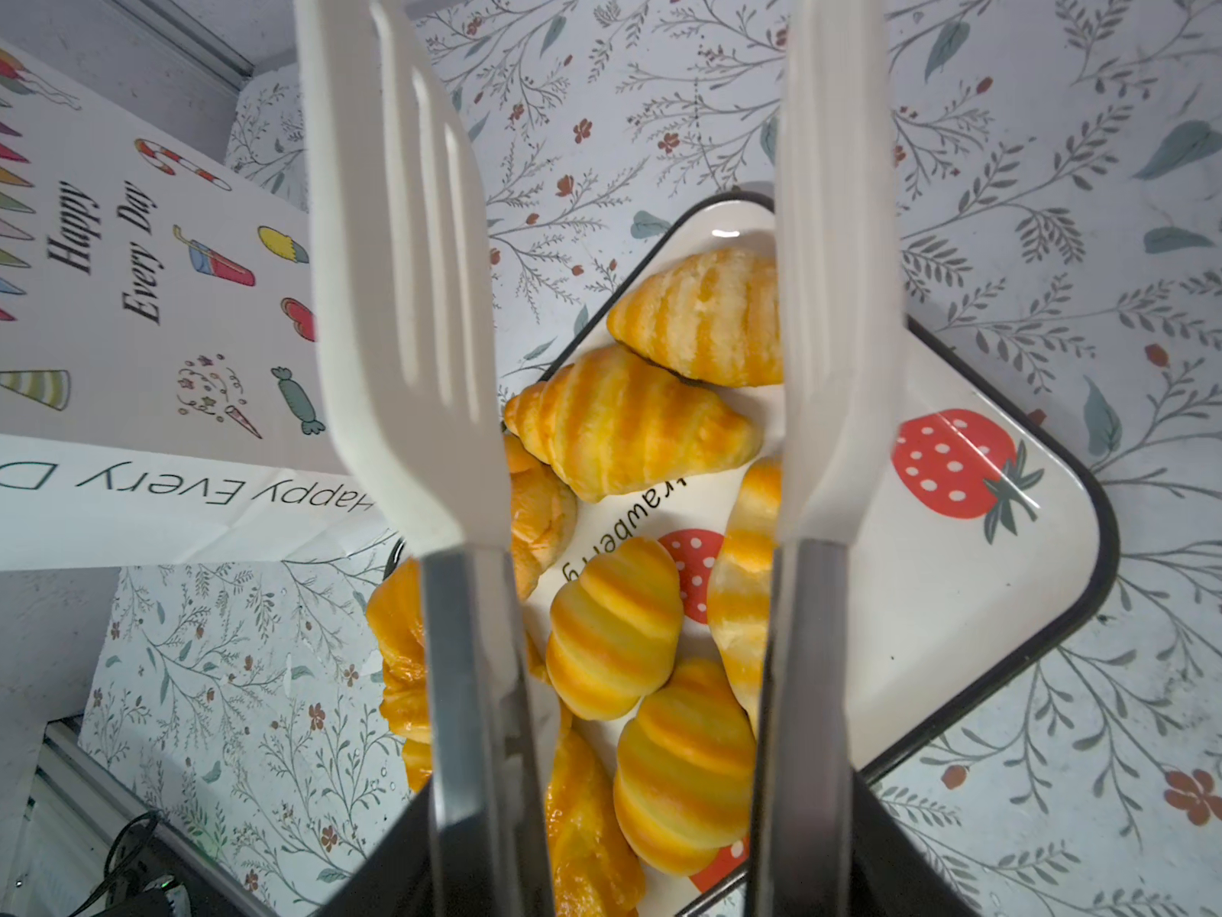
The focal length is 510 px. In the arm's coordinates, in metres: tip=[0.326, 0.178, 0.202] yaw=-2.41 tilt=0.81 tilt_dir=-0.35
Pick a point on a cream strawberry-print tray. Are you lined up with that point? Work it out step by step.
Cream strawberry-print tray: at (980, 562)
Spot straight below the gripper: (804, 632)
Offset right in the image ≈ 0.078 m
Offset up in the image ≈ 0.032 m
Image right, in the arm's axes = (cos(yaw), sin(yaw)) = (cos(-2.41), sin(-2.41)) = (-0.744, -0.668)
Image up, in the arm's axes = (-sin(yaw), cos(yaw)) = (0.668, -0.744)
Move = offset right × image right + offset up × image up = 0.078 × (-0.744, -0.668) + 0.032 × (0.668, -0.744) = (-0.037, -0.076) m
Goal = tip + move = (0.326, 0.178) + (-0.037, -0.076) = (0.289, 0.102) m
Length of the move = √((-0.037)² + (-0.076)²) = 0.085 m
Lined up (within 0.02 m)? 0.085 ≥ 0.02, so no
